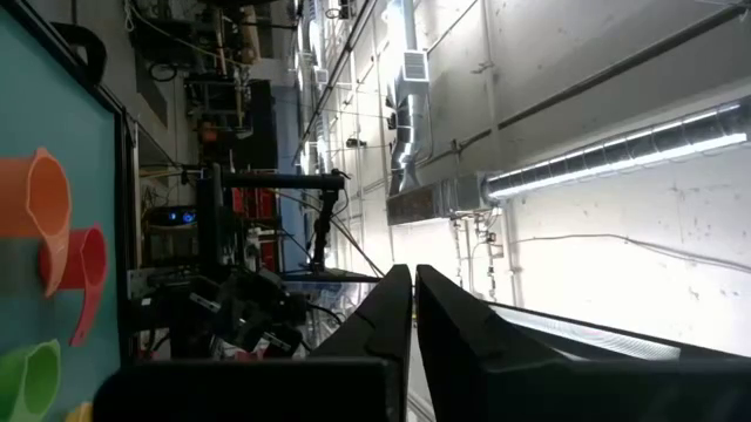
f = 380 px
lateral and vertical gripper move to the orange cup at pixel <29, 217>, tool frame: left 31.7 centimeters / down 5.9 centimeters
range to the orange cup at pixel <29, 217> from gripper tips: 38.5 centimeters
